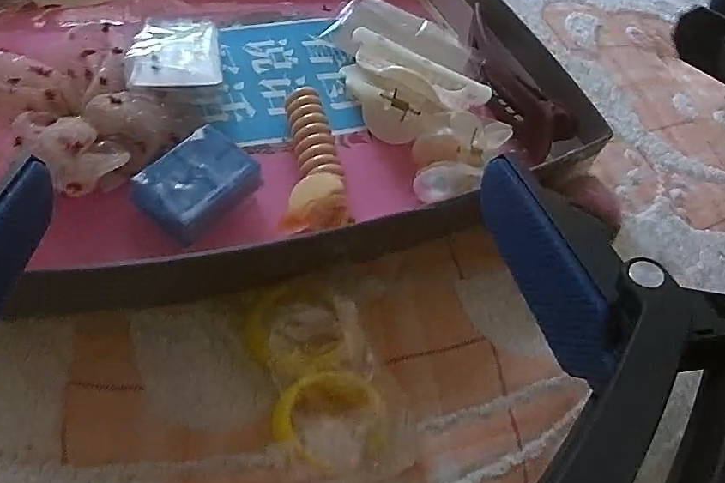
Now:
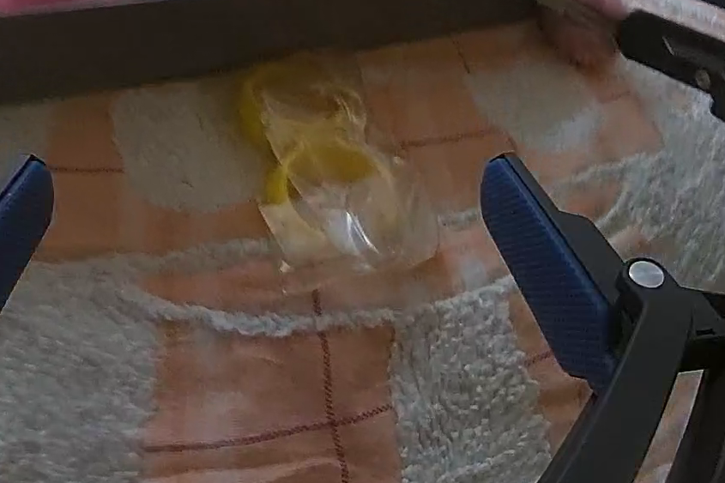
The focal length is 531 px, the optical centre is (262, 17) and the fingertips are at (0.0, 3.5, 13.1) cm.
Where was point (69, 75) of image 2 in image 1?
[91, 303]
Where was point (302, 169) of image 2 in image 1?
[302, 405]
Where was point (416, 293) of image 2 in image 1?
out of view
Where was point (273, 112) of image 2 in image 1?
[278, 340]
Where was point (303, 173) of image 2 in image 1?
[303, 409]
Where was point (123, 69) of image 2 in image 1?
[140, 298]
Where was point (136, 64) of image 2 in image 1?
[153, 295]
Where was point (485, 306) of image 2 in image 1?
out of view
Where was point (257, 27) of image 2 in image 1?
[266, 266]
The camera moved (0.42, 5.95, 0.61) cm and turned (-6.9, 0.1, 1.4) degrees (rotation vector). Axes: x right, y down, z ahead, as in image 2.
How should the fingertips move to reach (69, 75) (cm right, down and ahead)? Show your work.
Same point in image 1: (91, 303)
Lens distortion: too large to triangulate
Estimated depth ~ 15.5 cm
Right of the camera ~ -5.9 cm
Down from the camera ~ 1.8 cm
From the fingertips = (right, down, depth) - fingertips = (-5.9, 1.8, 15.5) - (0.0, 3.5, 13.1) = (-5.9, -1.7, 2.4) cm
Would the fingertips close on that exact spot? no
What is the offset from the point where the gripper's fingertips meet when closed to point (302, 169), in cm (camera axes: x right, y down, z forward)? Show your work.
Same point in image 1: (302, 405)
Lens distortion: too large to triangulate
Estimated depth ~ 13.6 cm
Right of the camera = (x - centre x) * depth / focal length = (302 - 262) * 13.6 / 531 = 1.0 cm
Down from the camera = (y - centre y) * depth / focal length = (169 - 17) * 13.6 / 531 = 3.9 cm
From the fingertips = (right, down, depth) - fingertips = (1.0, 3.9, 13.6) - (0.0, 3.5, 13.1) = (1.0, 0.4, 0.5) cm
Would the fingertips close on that exact spot? yes
